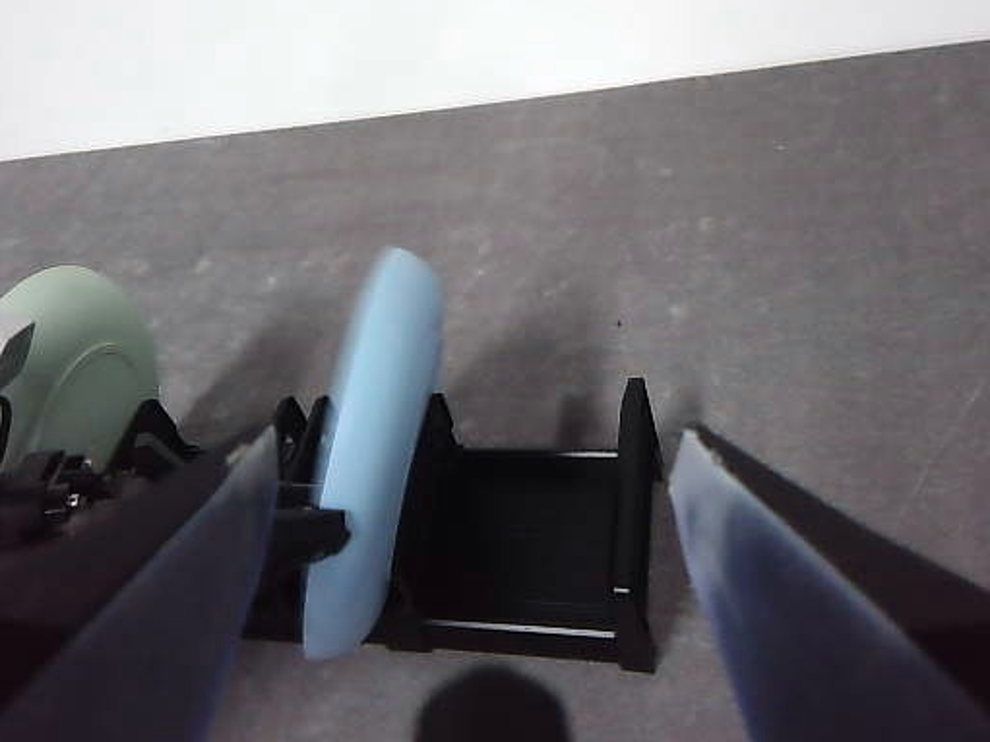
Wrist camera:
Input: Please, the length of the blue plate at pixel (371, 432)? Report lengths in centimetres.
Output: Around 17.9cm, longest side.
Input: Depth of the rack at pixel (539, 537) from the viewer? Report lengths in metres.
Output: Roughly 0.482m from the viewpoint.
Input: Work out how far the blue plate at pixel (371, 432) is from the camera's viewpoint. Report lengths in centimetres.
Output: Estimated at 34.5cm.
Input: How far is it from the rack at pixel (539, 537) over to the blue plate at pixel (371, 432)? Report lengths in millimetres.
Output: Estimated: 177mm.
